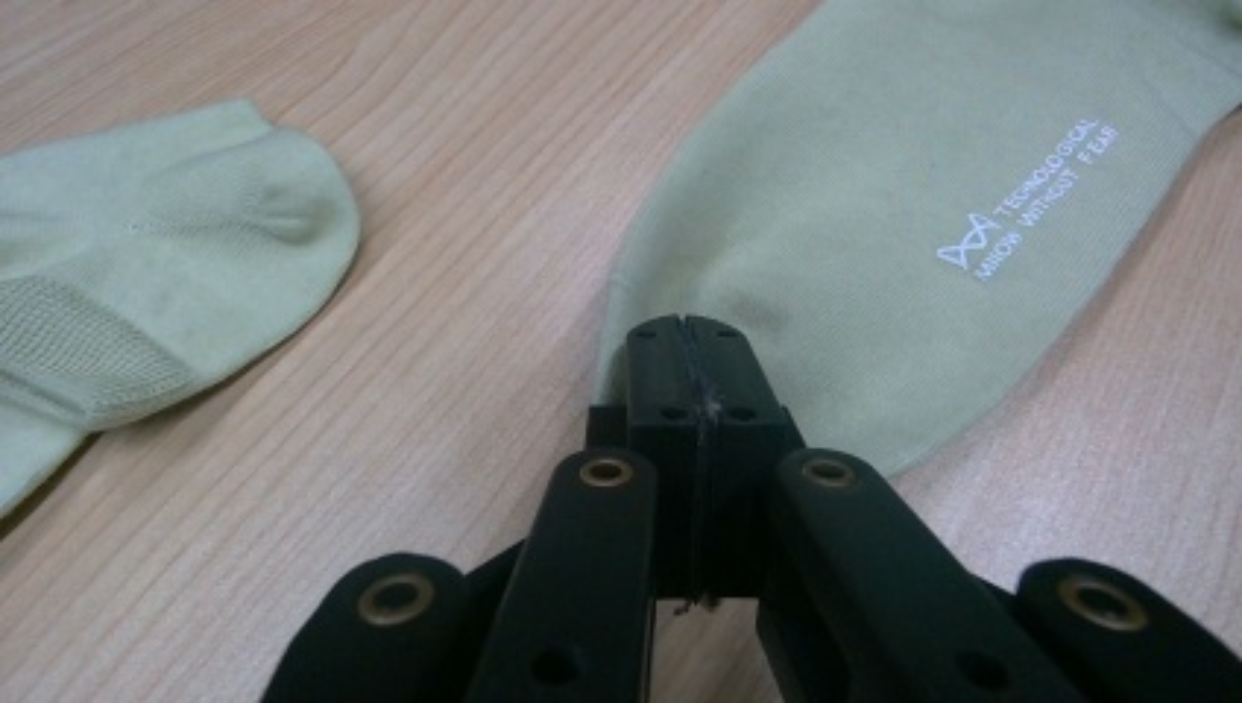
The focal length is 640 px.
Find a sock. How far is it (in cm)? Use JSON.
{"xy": [903, 200], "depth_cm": 11.4}
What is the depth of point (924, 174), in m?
0.118
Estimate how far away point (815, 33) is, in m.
0.143
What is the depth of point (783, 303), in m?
0.104
